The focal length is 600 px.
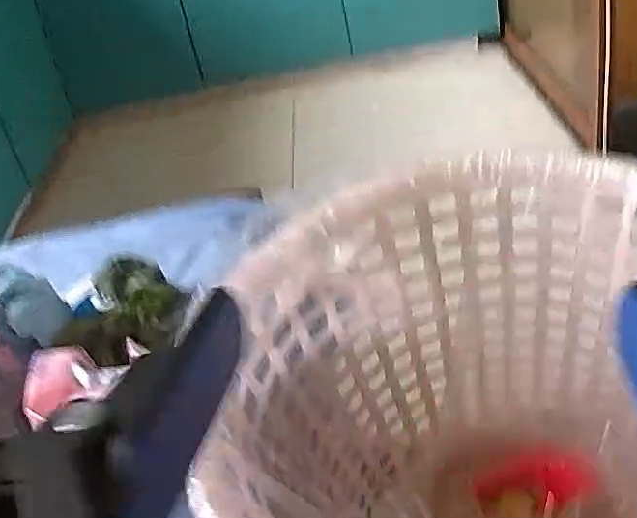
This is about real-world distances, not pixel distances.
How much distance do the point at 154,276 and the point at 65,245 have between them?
4.91 inches

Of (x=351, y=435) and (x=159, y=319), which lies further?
(x=351, y=435)

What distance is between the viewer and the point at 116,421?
0.289 ft

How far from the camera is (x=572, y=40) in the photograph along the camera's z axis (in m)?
1.064

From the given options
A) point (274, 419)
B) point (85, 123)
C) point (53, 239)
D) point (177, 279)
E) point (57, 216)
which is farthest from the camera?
point (85, 123)

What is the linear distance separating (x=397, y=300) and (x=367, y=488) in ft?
0.436

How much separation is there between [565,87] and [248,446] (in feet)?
3.832

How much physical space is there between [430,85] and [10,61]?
1089mm

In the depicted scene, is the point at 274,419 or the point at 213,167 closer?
the point at 274,419

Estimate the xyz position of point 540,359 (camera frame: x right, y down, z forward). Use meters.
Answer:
(0.153, 0.076, 0.398)

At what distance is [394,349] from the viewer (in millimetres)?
391

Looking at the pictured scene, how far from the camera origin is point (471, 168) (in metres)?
0.328

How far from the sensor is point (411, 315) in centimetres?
38.2

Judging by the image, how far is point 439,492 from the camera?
40.1 cm

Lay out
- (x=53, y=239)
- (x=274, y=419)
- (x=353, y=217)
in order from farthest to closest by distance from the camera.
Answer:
(x=53, y=239) > (x=353, y=217) > (x=274, y=419)

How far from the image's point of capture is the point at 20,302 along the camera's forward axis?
1.009ft

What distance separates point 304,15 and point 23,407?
4.556 ft

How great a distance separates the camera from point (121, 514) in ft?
0.255

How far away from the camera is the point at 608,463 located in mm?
361

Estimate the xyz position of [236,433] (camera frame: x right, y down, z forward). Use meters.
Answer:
(-0.038, 0.077, 0.254)

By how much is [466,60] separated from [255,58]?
22.81 inches

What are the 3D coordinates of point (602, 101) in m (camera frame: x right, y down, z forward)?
(0.517, -0.278, 0.972)

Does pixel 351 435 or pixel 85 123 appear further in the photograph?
pixel 85 123
